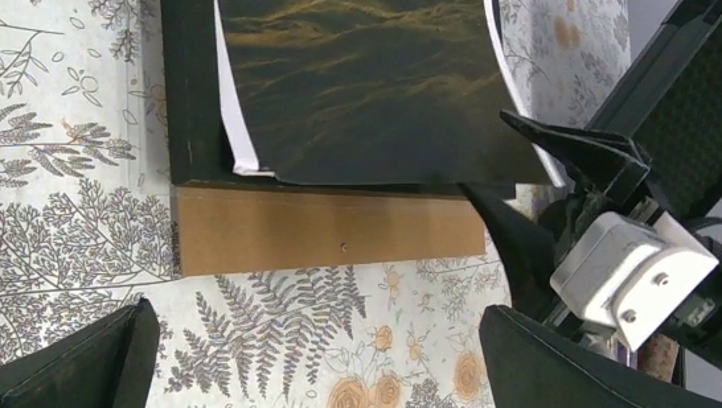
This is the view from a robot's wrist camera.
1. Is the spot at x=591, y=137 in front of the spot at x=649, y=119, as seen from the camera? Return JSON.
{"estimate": true}
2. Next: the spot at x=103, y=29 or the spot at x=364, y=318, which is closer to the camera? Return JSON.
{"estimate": "spot at x=103, y=29"}
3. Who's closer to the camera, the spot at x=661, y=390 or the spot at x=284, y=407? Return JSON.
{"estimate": "spot at x=661, y=390"}
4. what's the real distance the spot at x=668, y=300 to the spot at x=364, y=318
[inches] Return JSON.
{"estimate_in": 8.0}
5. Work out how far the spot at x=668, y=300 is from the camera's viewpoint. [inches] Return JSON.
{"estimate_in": 9.6}
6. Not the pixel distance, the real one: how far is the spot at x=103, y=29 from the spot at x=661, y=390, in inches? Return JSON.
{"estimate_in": 11.1}
